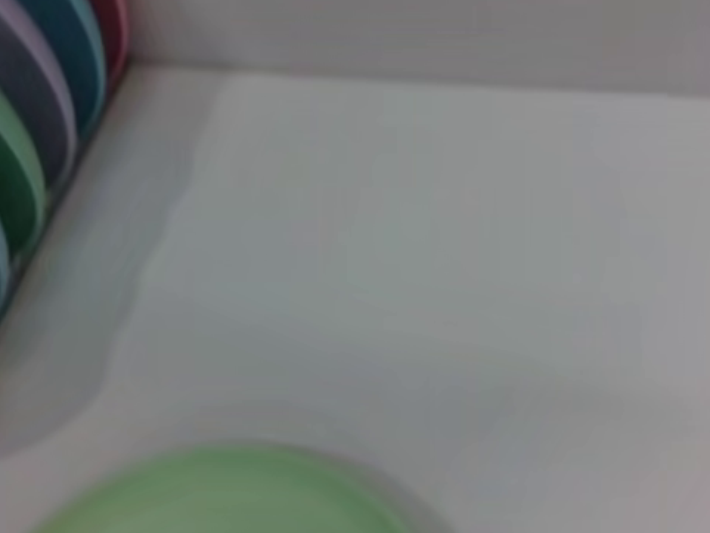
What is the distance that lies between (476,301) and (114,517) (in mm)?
164

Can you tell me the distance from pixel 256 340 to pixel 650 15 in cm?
21.9

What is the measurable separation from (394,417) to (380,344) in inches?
1.32

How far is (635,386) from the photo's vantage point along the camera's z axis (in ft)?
1.052

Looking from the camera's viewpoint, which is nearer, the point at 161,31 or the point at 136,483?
the point at 136,483

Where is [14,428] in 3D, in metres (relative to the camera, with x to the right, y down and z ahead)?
(-0.146, 0.070, 0.395)

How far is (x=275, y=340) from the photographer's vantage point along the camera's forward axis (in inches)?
14.93

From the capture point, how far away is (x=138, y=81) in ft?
1.673

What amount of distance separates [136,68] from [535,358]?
0.302 meters

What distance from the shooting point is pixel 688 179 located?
364mm

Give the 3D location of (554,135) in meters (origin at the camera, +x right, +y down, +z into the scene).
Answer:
(0.090, -0.059, 0.399)

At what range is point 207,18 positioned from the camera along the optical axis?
465 mm

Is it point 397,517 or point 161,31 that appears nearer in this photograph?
point 397,517

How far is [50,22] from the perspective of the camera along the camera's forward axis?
405 millimetres

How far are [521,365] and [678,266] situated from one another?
0.073 metres

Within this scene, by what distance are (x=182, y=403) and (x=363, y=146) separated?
147 mm

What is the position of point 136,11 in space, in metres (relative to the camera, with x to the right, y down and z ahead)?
(-0.115, -0.134, 0.478)

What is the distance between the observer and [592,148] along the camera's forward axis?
388 millimetres

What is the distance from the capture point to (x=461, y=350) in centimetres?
34.8

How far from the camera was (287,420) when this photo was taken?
355 millimetres
